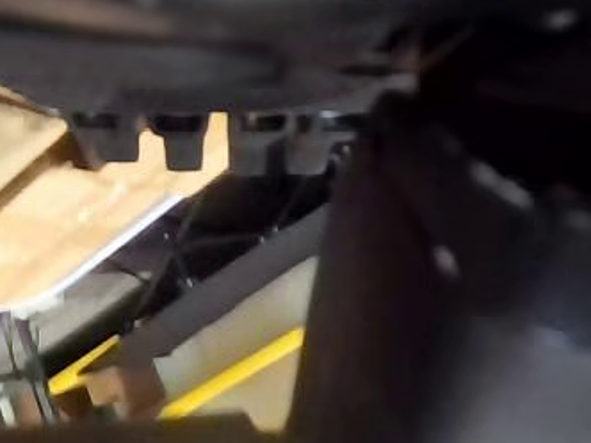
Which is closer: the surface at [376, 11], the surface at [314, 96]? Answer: Pretty sure it's the surface at [376, 11].
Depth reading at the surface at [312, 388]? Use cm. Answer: Somewhere near 6.8cm.
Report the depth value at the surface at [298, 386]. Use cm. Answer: Roughly 7.3cm from the viewpoint.
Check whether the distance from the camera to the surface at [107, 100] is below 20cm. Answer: yes
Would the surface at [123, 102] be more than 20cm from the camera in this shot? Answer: no
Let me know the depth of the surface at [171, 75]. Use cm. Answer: It's 6.2cm away.
